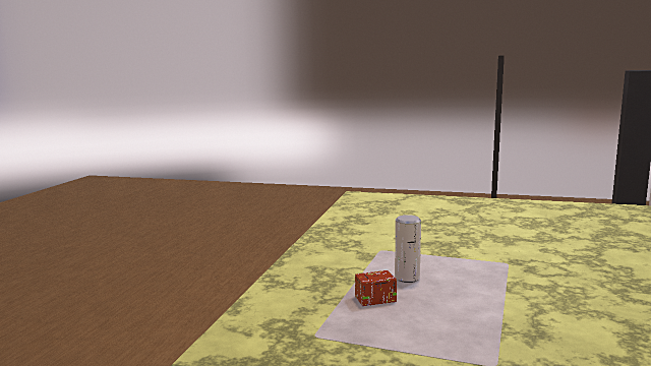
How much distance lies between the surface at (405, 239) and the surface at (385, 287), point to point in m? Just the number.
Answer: 0.12
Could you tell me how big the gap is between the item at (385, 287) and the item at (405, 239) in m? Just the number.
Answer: 0.06
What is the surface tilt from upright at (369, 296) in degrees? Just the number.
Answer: 0
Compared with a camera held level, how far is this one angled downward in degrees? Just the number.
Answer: 13
